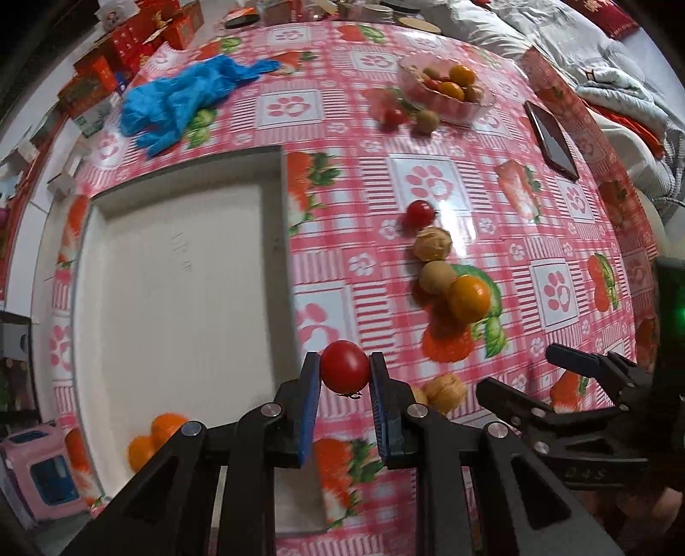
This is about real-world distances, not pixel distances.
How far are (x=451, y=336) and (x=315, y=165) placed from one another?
0.621ft

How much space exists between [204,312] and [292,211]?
10.8 centimetres

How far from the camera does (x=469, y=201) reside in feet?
0.75

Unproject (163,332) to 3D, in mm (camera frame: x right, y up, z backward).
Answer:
(-145, -33, -173)

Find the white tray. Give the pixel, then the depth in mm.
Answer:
(171,265), 186 mm

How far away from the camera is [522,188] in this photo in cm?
24.1

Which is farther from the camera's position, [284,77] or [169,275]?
[284,77]

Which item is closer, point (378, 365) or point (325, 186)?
point (378, 365)

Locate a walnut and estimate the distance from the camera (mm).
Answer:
[433, 243], 186 mm

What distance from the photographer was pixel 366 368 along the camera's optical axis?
4.47 inches

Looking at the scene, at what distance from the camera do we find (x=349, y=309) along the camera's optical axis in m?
0.19

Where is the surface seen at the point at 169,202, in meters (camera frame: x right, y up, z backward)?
(-0.164, 0.083, -0.197)

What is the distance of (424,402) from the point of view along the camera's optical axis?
165 millimetres

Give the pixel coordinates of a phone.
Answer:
[552, 140]

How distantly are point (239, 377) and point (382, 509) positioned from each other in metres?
0.16

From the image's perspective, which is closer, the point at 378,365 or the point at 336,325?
the point at 378,365

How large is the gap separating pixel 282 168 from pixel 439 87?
0.22 metres

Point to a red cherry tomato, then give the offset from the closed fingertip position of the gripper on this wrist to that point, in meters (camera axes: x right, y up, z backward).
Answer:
(345,366), offset (0.000, 0.003, 0.020)

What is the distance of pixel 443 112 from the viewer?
22.6cm

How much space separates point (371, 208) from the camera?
0.21m

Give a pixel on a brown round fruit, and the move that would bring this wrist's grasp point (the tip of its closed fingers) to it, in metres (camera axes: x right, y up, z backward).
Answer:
(437, 277), offset (0.068, 0.045, -0.054)

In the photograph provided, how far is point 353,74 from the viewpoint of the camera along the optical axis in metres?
0.26
